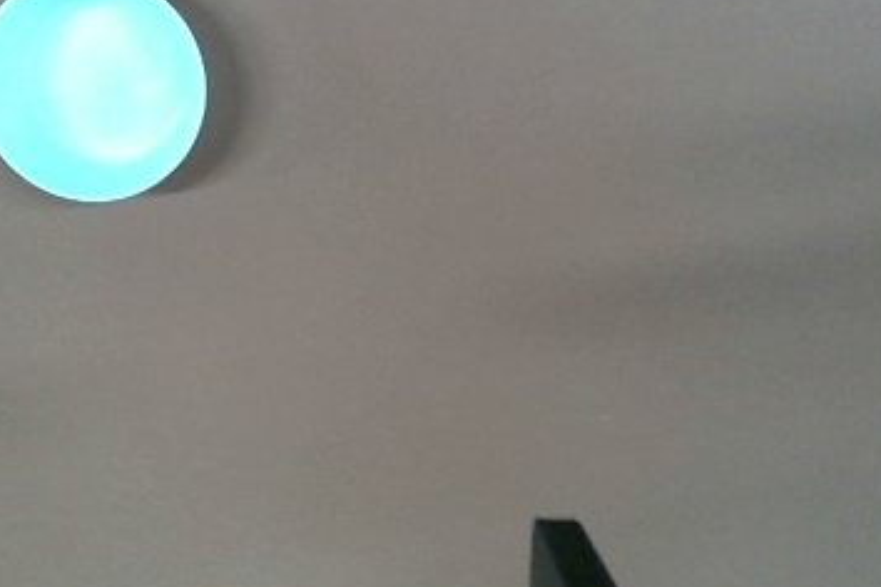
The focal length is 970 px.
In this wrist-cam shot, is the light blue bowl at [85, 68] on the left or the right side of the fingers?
Left, no doubt.
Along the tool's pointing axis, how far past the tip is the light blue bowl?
37.8 centimeters ahead.
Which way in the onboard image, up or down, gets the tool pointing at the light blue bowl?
I'd say up.
